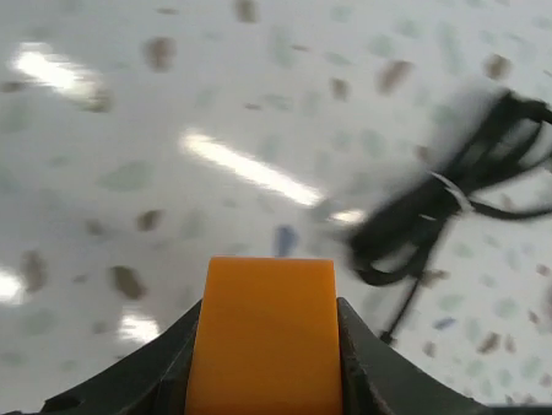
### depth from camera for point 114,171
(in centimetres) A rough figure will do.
around 24 cm

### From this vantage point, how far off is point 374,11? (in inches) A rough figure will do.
around 11 in

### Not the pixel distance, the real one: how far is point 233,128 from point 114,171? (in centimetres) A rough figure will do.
around 6 cm

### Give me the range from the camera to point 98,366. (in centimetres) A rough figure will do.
around 24 cm

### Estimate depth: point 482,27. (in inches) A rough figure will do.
around 12 in

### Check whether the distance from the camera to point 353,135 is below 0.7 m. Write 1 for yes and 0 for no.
1

